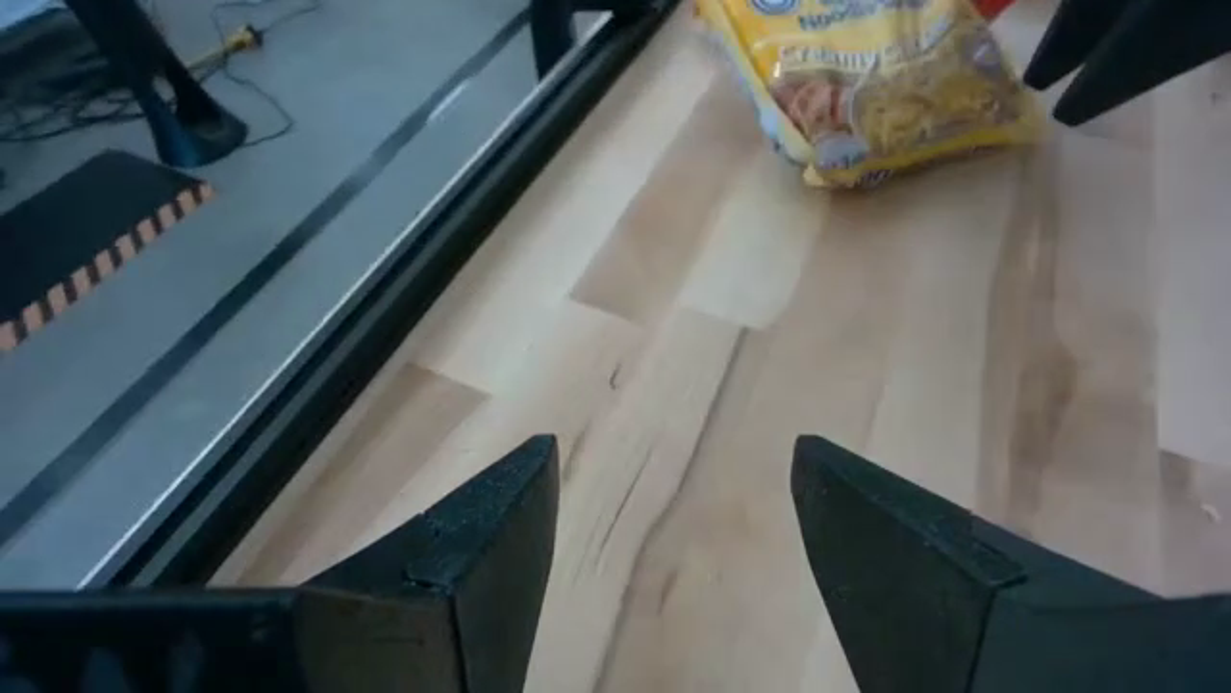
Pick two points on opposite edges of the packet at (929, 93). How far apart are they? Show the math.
True span: about 13.2 cm
Edges: (751, 93), (1028, 93)
Span in the image = 1028 - 751 = 277 px
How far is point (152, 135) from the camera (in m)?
1.86
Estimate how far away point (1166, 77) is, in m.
0.23
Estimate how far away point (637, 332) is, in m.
0.25
